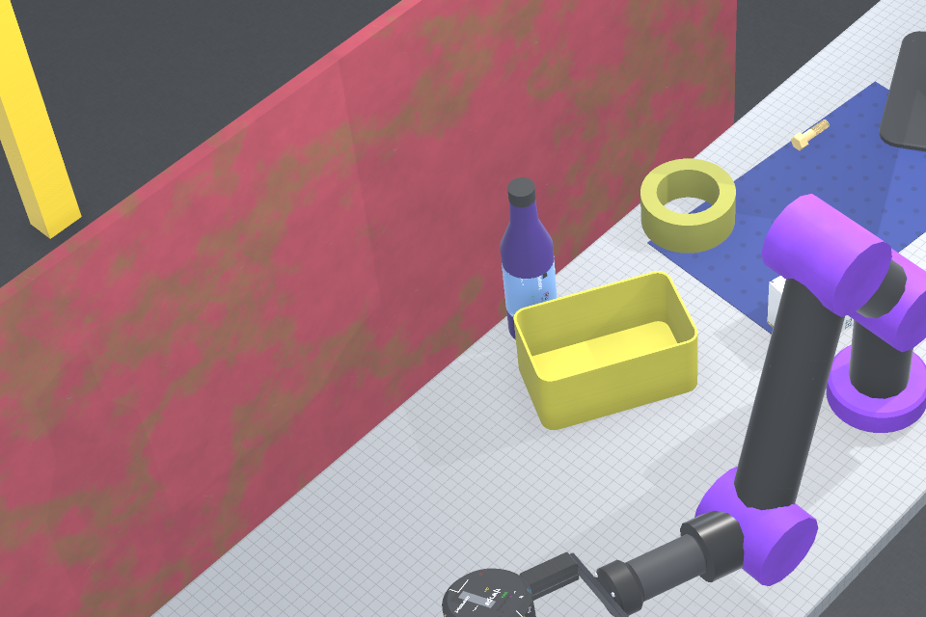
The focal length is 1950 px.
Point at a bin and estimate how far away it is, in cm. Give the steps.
Location: (605, 340)
Endpoints: (521, 374), (693, 325)
Size in the image = √((693 − 521)² + (374 − 325)²) = 179 px
Actual size ≈ 20.2 cm
Depth = focal length × actual size / size in the image = 1950 × 20.2 / 179 = 220.1 cm
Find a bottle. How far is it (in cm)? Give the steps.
Location: (526, 253)
Endpoints: (502, 260), (553, 255)
Size in the image = √((553 − 502)² + (260 − 255)²) = 51 px
Actual size ≈ 5.7 cm
Depth = focal length × actual size / size in the image = 1950 × 5.7 / 51 = 217.9 cm
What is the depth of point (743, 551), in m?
1.960
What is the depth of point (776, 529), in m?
1.943
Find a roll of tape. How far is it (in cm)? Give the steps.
Location: (688, 185)
Endpoints: (640, 205), (734, 205)
Size in the image = 734 − 640 = 94 px
Actual size ≈ 11.2 cm
Depth = focal length × actual size / size in the image = 1950 × 11.2 / 94 = 232.3 cm
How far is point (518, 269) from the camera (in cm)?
219.3
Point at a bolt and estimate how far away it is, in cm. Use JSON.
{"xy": [808, 135], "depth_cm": 245.9}
